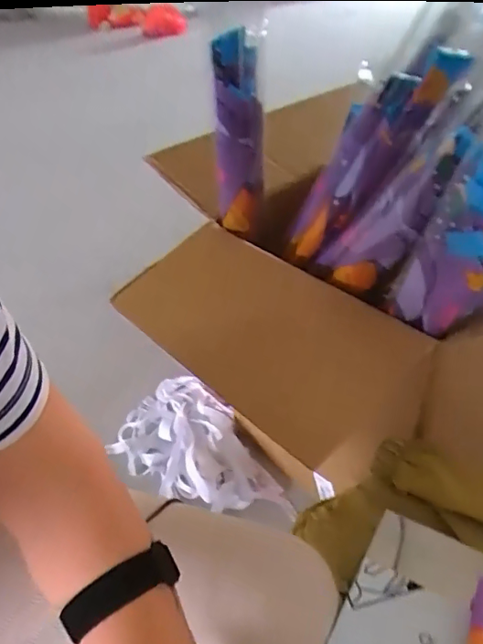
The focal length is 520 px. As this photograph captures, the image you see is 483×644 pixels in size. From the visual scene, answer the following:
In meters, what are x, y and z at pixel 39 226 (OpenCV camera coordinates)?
(-0.493, -0.234, 1.262)

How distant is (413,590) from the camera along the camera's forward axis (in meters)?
0.411

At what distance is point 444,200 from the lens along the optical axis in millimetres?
510

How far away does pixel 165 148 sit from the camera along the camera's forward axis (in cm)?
84.2

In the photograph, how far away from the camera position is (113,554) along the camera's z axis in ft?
1.016

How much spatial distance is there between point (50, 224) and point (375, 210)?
87.9 cm

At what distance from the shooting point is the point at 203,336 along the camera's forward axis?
2.509 ft

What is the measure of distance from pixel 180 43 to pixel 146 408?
72.5 cm

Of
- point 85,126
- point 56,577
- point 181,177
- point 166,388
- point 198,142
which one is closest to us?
point 56,577

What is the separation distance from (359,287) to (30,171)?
0.858m

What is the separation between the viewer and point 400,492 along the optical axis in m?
0.563

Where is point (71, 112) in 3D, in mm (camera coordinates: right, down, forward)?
(-328, -406, 996)

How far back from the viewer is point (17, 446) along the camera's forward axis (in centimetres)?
30.7

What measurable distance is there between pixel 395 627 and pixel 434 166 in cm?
40.4

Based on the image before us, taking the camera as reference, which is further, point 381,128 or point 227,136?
point 227,136

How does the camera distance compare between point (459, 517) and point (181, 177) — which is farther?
point (181, 177)

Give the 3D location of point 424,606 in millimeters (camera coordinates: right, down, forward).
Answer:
(142, 221, 400)

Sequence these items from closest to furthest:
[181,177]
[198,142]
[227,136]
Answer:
[227,136]
[198,142]
[181,177]

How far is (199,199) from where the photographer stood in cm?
81.5

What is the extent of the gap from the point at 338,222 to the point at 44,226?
847 millimetres

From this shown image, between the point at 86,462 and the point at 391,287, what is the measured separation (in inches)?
16.19

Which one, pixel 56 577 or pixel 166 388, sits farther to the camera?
pixel 166 388

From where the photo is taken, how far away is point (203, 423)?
104.7 cm
